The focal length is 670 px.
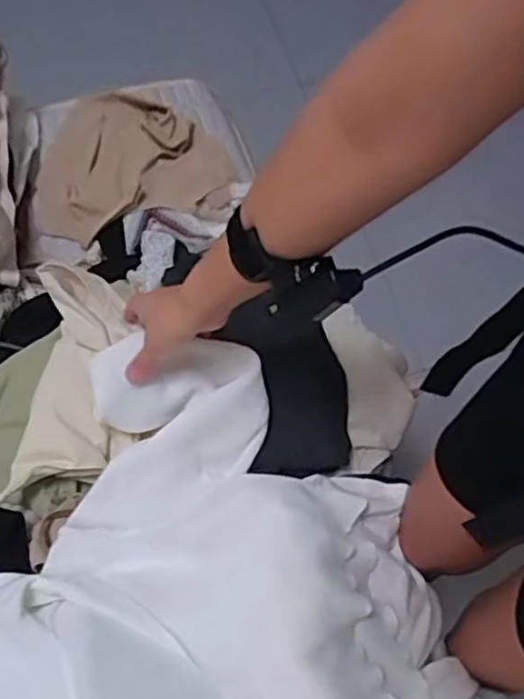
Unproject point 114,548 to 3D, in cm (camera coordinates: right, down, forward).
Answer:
(-14.8, 20.1, 63.5)

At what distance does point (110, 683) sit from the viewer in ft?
1.780

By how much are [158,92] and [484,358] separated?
0.659 metres

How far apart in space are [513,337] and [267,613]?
0.323 m

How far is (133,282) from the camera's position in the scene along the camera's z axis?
0.792 meters

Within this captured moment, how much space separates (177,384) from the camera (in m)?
0.683

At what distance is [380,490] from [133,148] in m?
0.557

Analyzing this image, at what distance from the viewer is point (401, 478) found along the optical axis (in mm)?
830

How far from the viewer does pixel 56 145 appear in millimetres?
988

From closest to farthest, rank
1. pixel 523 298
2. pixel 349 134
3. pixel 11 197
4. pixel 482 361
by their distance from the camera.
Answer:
pixel 349 134 < pixel 523 298 < pixel 482 361 < pixel 11 197

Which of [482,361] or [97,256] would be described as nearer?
[482,361]

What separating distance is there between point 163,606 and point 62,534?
0.128 metres

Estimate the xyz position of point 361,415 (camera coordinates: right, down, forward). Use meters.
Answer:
(0.112, 0.085, 0.810)

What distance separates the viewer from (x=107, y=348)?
2.214 feet

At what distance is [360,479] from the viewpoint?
31.18 inches

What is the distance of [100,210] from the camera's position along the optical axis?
918mm

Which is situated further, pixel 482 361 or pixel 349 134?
pixel 482 361

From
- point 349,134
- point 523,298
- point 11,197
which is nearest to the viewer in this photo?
point 349,134

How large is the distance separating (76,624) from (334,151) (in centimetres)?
44.1

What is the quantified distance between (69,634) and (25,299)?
1.438ft

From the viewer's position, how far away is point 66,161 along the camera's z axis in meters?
0.974

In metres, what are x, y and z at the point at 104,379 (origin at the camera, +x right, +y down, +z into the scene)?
(-0.160, 0.033, 0.664)

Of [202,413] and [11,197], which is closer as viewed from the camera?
[202,413]
